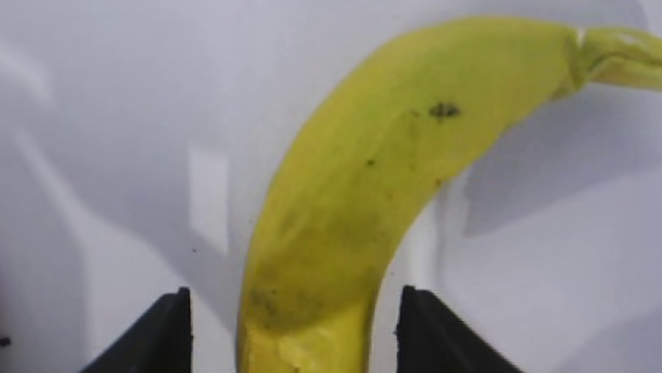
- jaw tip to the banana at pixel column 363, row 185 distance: 3.6 centimeters
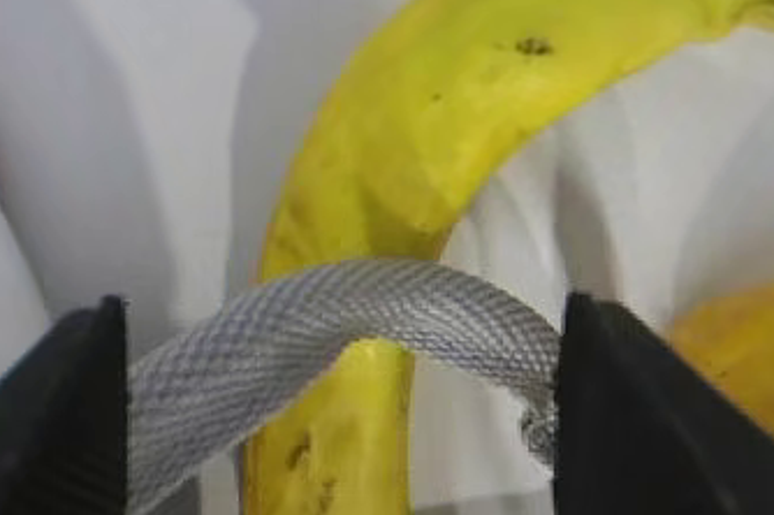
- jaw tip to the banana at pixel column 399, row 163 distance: 6.4 centimeters
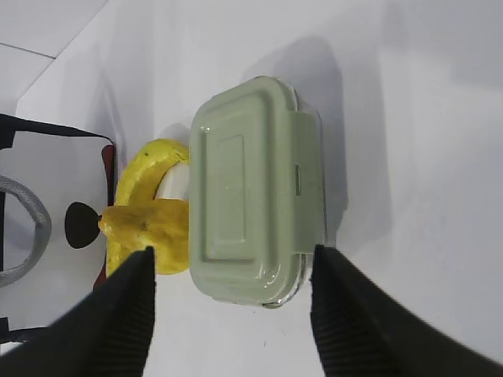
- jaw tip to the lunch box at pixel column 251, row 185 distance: 13.3 centimeters
